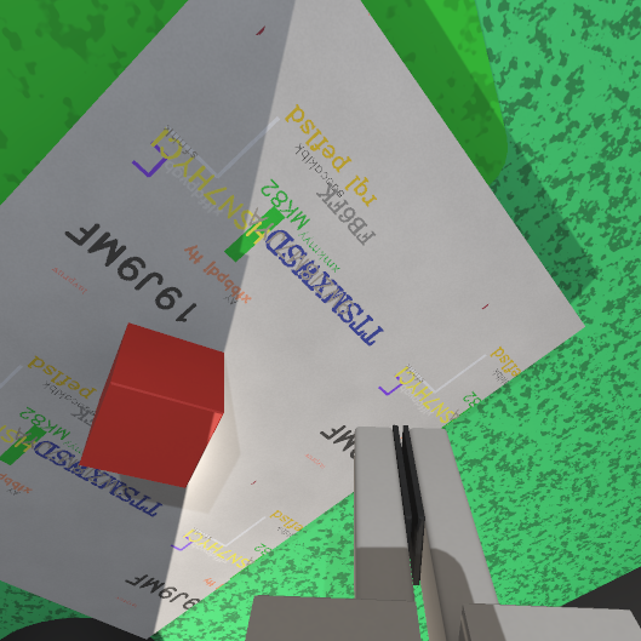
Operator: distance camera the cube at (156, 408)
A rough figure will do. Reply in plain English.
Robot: Measured from the camera, the cube at (156, 408) is 0.15 metres away.
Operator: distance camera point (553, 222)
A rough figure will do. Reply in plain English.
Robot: Measured from the camera, point (553, 222) is 0.20 metres away.
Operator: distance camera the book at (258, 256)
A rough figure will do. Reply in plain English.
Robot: Measured from the camera, the book at (258, 256) is 0.17 metres away.
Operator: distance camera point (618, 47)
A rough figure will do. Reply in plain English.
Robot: Measured from the camera, point (618, 47) is 0.17 metres away.
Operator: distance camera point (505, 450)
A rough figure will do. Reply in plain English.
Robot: Measured from the camera, point (505, 450) is 0.25 metres away.
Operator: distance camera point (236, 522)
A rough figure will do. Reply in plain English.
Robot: Measured from the camera, point (236, 522) is 0.23 metres away.
